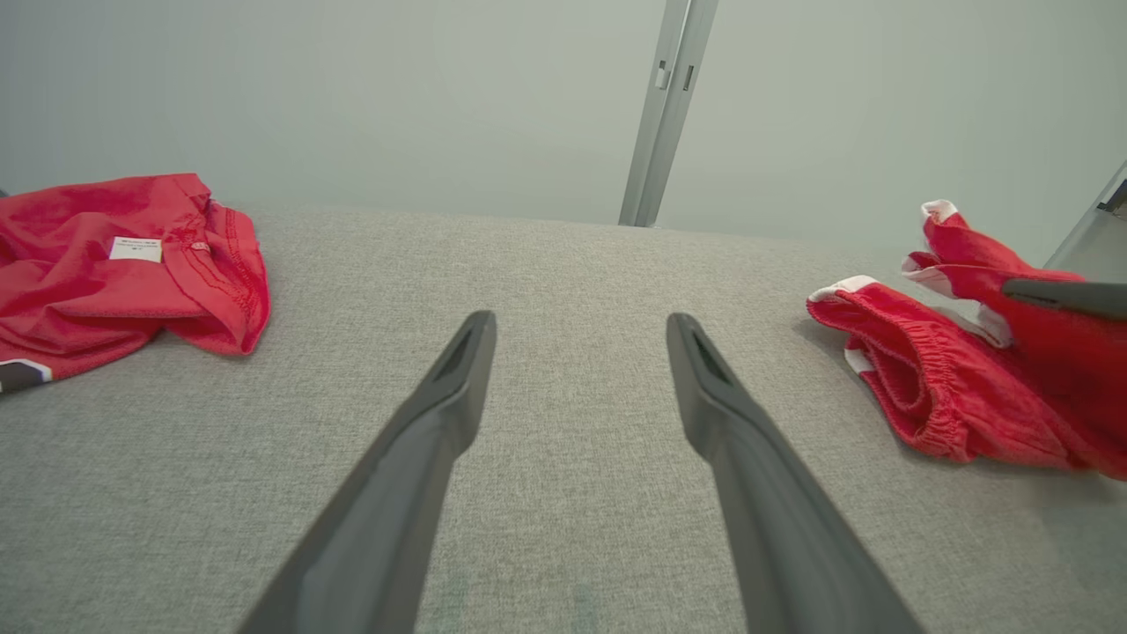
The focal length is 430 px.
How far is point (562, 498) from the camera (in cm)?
18.5
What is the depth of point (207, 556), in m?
0.15
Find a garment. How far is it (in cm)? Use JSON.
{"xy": [92, 298], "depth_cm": 20.3}
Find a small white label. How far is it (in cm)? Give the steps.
Pixel: (130, 247)
Opposite edges: (112, 248), (161, 250)
Size in the image = √((161 - 112)² + (250 - 248)²) = 49 px
Physical size ≈ 2.9 cm
Distance = focal length × physical size / size in the image = 430 × 2.9 / 49 = 25.4 cm
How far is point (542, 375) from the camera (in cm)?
24.0
